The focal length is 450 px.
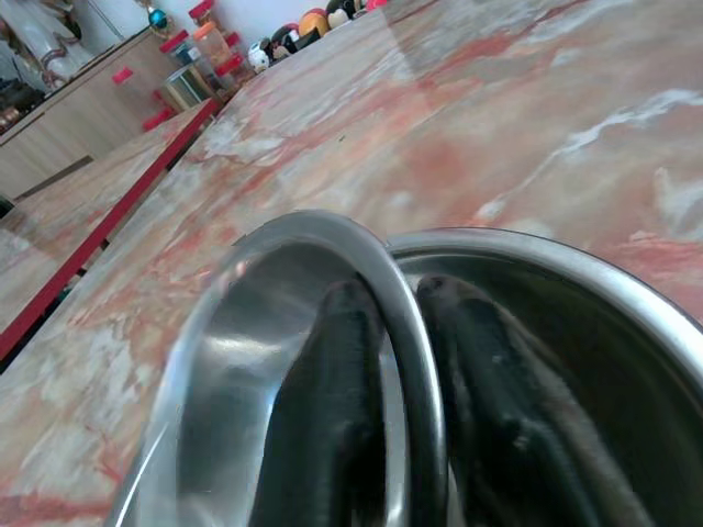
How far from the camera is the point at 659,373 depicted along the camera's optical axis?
98 millimetres

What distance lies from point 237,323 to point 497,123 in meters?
0.21

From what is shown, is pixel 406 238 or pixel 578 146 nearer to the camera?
pixel 406 238

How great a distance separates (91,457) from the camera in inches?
9.88

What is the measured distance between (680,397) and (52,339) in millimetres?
484

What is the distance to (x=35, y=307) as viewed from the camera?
0.55 m

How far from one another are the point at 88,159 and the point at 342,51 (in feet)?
3.58

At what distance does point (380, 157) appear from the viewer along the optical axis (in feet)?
1.05

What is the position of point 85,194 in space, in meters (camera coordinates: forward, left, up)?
(0.869, 0.520, 0.125)

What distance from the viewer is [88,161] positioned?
1.37 m

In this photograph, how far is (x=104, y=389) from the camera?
299mm

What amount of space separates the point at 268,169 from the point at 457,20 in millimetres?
250

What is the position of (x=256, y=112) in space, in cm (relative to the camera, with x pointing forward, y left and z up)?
(62.6, 13.1, 20.7)

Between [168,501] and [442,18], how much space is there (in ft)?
1.70

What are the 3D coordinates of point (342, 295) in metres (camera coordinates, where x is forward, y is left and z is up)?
(0.085, 0.001, -0.007)

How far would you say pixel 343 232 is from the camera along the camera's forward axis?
10.4cm

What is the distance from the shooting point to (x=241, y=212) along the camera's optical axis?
0.39 meters

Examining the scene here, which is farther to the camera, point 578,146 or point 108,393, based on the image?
point 108,393

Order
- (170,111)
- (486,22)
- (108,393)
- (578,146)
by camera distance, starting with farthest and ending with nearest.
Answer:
(170,111)
(486,22)
(108,393)
(578,146)

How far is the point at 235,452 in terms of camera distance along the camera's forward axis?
0.479 feet

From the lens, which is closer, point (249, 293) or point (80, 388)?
point (249, 293)

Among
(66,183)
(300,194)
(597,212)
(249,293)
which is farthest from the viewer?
(66,183)

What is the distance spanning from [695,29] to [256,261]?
0.886 ft
